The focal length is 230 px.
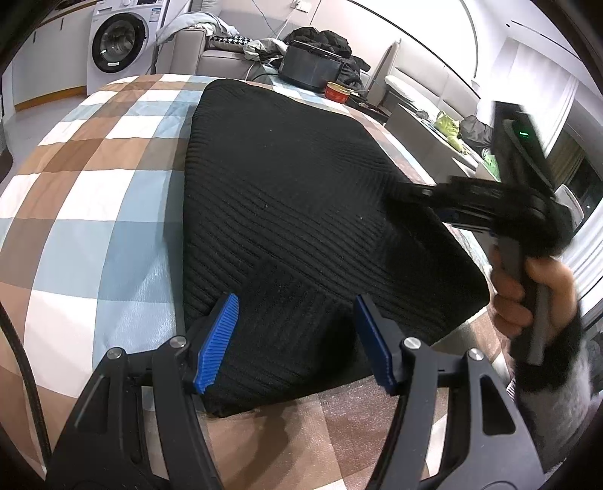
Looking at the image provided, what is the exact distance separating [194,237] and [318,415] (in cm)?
14.5

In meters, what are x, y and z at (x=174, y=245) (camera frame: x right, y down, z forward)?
(-0.091, 0.004, 0.160)

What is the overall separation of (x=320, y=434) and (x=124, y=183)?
26.1 cm

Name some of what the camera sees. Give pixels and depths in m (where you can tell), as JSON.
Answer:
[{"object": "black ribbed garment", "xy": [302, 211], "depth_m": 0.188}, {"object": "washing machine", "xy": [117, 42]}, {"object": "sofa", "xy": [222, 57], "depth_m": 1.398}, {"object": "table", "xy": [94, 181]}]

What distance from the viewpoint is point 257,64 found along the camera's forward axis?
1.487 m

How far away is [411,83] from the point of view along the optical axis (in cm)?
231.6

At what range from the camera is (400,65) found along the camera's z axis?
7.009 feet

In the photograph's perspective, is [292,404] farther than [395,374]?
Yes

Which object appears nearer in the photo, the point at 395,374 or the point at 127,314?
the point at 395,374

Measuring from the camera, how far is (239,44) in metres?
1.427

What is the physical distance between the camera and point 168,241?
160mm

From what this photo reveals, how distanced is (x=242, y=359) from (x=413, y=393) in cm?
9.2

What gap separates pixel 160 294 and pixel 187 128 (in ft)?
0.784

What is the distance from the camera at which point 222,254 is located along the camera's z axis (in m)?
0.145

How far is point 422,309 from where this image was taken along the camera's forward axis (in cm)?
17.4

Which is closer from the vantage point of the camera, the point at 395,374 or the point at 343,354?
the point at 395,374

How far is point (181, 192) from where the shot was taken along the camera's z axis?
0.194 metres

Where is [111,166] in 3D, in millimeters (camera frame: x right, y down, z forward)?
(-193, -78, 179)
